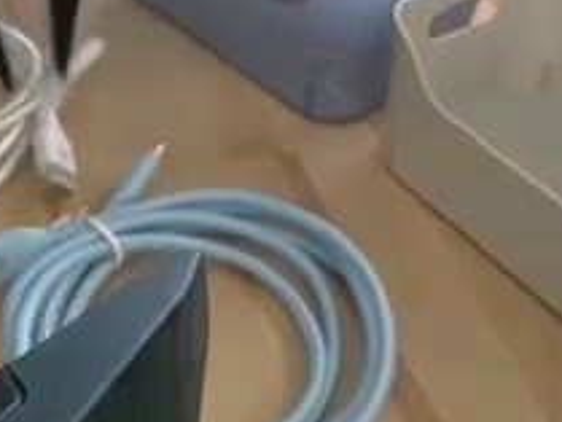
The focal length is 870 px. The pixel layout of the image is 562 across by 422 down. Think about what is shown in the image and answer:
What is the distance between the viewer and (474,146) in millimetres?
363

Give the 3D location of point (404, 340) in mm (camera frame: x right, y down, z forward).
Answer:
(51, 52, 355)

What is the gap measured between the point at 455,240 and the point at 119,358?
334 mm

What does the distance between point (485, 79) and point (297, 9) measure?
11.4 centimetres

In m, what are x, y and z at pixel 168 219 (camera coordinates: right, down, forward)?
(-0.046, 0.003, 0.366)

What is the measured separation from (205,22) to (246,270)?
167 mm

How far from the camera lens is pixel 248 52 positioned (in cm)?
45.7

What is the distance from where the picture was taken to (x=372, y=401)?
311 millimetres

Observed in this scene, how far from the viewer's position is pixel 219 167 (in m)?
0.416

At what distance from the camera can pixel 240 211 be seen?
37.5cm

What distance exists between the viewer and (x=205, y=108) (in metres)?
0.446

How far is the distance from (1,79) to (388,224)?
18.8 cm

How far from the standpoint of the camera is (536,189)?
0.344 metres

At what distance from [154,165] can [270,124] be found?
7.8cm

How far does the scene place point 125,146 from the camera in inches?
16.51

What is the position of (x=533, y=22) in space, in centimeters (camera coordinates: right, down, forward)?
(13.6, -10.1, 45.7)

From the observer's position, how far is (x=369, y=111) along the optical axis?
0.458 meters
